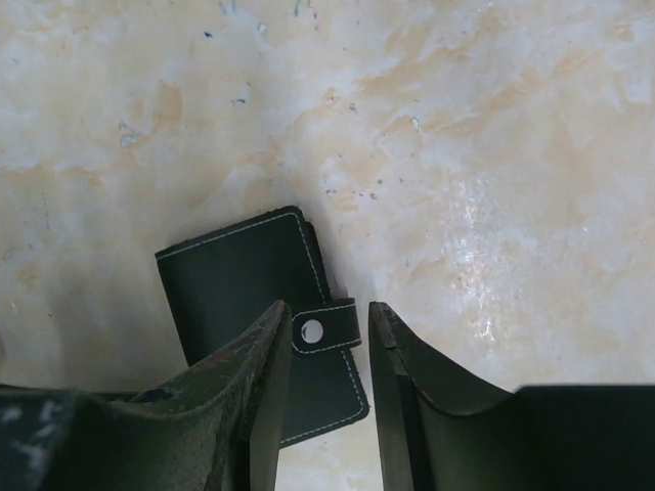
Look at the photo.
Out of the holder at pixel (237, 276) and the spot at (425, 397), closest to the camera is the spot at (425, 397).
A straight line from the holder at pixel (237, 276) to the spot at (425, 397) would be 14.7 cm long.
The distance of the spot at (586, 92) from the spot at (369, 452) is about 20.6 cm.
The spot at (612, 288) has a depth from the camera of 21.0 cm.
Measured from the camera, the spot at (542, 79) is 20.3 cm away.
